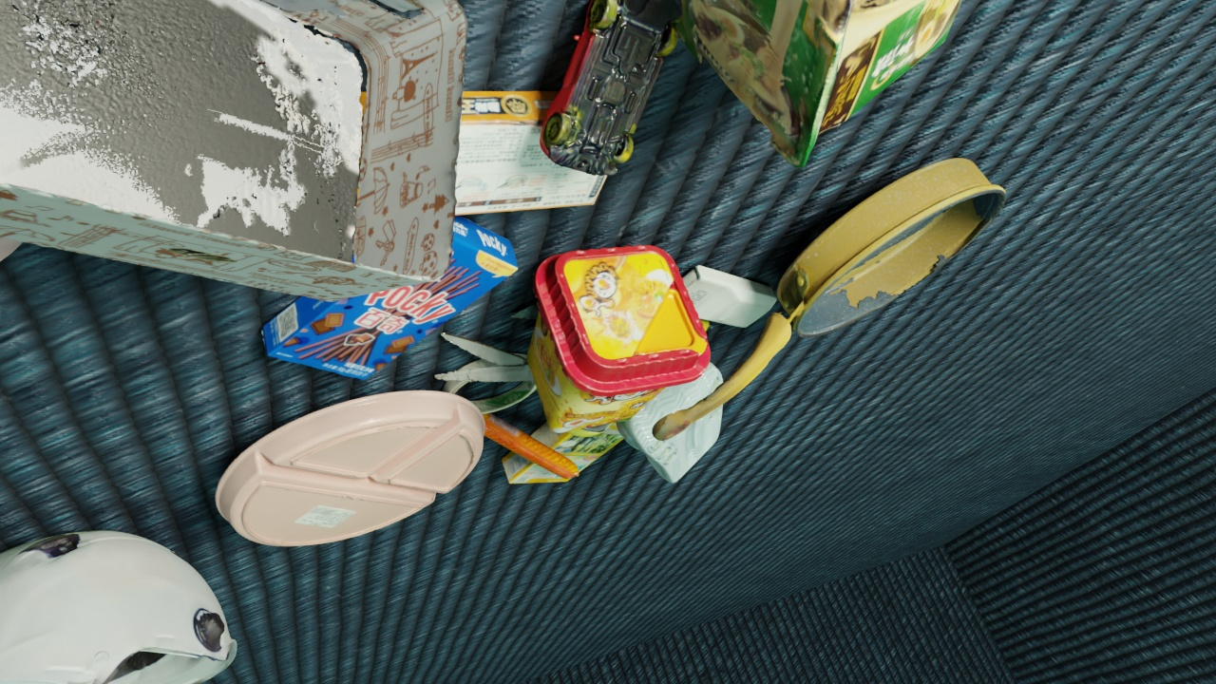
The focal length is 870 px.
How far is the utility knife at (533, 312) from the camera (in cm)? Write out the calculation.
Opposite edges: (514, 312), (710, 324)
Actual size parallel to the image plane ≈ 16.8 cm
Size in pixels = √((710 - 514)² + (324 - 312)²) = 196 px
Depth = focal length · actual size / size in pixels = 870 · 16.8 / 196 = 74.6 cm
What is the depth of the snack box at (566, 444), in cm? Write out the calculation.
Opposite edges: (505, 454), (609, 450)
Actual size parallel to the image plane ≈ 11.0 cm
Size in pixels = √((609 - 505)² + (454 - 450)²) = 104 px
Depth = focal length · actual size / size in pixels = 870 · 11.0 / 104 = 92.0 cm
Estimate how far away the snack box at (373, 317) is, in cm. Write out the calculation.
Opposite edges: (273, 358), (507, 240)
Actual size parallel to the image plane ≈ 17.5 cm
Size in pixels = √((507 - 273)² + (358 - 240)²) = 262 px
Depth = focal length · actual size / size in pixels = 870 · 17.5 / 262 = 58.1 cm
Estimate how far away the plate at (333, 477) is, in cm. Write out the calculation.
Opposite edges: (219, 513), (484, 425)
Actual size parallel to the image plane ≈ 23.8 cm
Size in pixels = √((484 - 219)² + (513 - 425)²) = 279 px
Depth = focal length · actual size / size in pixels = 870 · 23.8 / 279 = 74.2 cm
